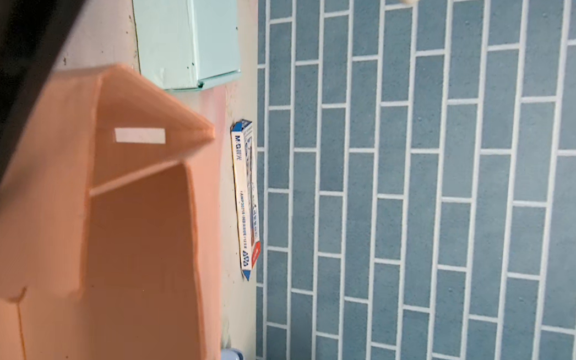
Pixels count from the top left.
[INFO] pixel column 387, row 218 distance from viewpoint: 60.9 centimeters.
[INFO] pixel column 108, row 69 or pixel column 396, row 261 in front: Pixel column 108, row 69.
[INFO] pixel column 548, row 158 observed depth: 57.0 centimeters.
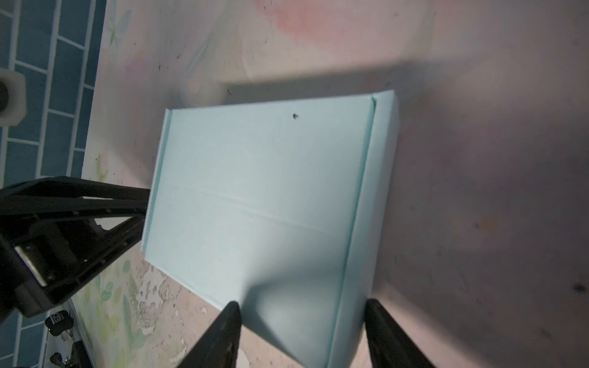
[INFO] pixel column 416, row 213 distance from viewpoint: 10.7 centimeters.
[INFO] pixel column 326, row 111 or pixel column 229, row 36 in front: Pixel column 326, row 111.
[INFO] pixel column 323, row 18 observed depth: 13.8 centimeters.
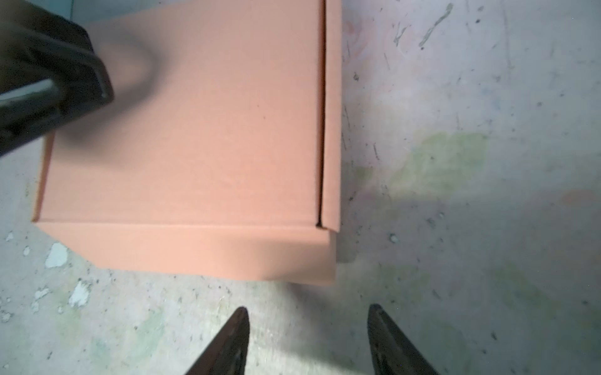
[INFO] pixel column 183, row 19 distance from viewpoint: 9.9 centimeters.
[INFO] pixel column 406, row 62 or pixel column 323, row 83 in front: Pixel column 323, row 83.
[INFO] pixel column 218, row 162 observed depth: 8.4 centimeters.
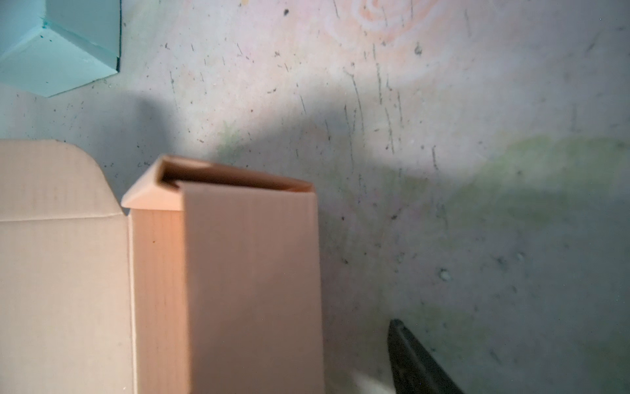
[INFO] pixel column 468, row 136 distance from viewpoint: 8.8 centimeters.
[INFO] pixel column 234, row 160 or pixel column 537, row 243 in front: Pixel column 537, row 243.
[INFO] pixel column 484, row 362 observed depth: 8.5 centimeters.
